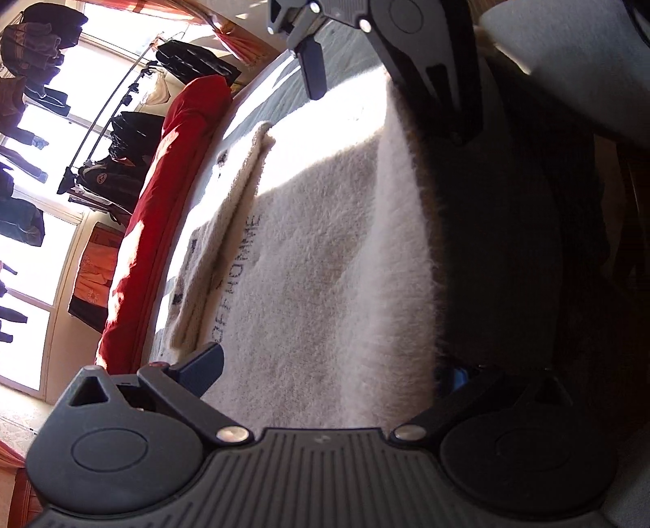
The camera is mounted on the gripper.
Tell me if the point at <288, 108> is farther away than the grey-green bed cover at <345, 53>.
Yes.
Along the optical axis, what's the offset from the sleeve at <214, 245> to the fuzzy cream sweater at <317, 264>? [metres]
-0.155 metres.
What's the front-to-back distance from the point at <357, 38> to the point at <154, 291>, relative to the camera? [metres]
0.449 metres.
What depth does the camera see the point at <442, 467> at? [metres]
0.048 metres.
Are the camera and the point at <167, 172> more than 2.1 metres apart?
No.
